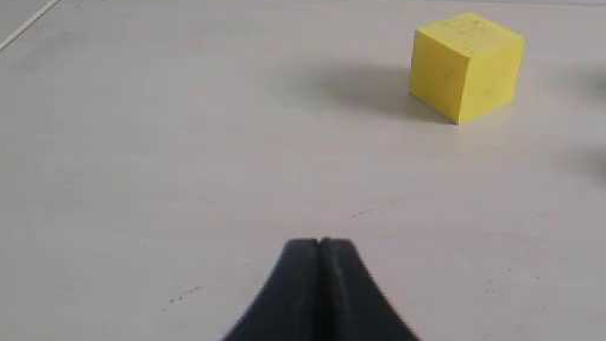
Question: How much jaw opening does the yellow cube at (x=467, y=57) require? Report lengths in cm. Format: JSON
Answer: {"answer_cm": 8.4}

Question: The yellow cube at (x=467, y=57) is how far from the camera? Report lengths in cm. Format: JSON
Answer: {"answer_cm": 42.3}

